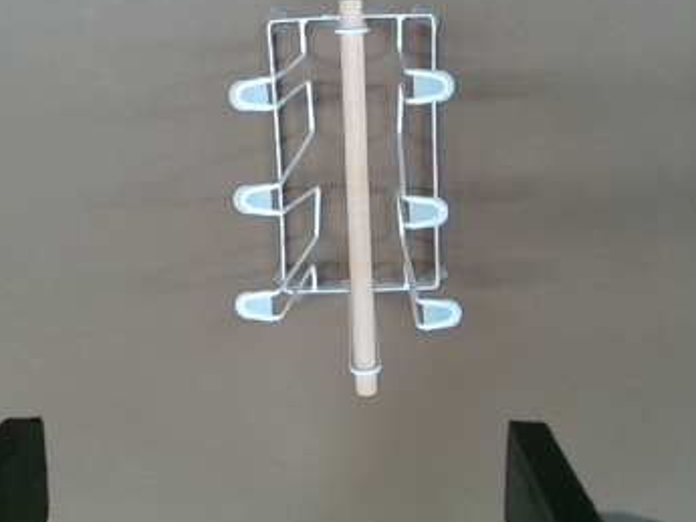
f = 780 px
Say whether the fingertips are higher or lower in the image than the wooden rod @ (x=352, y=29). In the image, the fingertips appear lower than the wooden rod @ (x=352, y=29).
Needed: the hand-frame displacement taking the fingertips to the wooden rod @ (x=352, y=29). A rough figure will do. About 3 centimeters right, 12 centimeters up and 30 centimeters forward.
